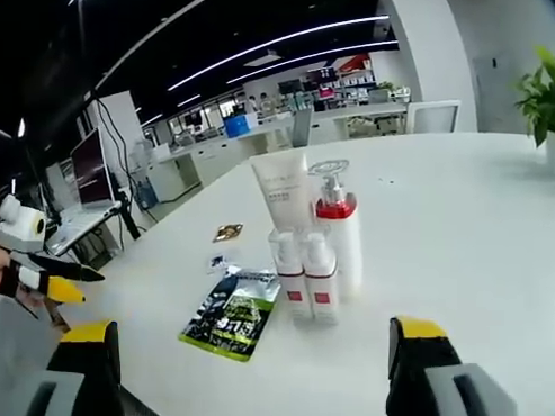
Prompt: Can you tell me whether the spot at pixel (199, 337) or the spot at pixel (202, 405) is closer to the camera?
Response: The spot at pixel (202, 405).

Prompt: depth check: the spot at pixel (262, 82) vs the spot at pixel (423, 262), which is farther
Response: The spot at pixel (262, 82).

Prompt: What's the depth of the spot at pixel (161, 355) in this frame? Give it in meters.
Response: 0.241 m.

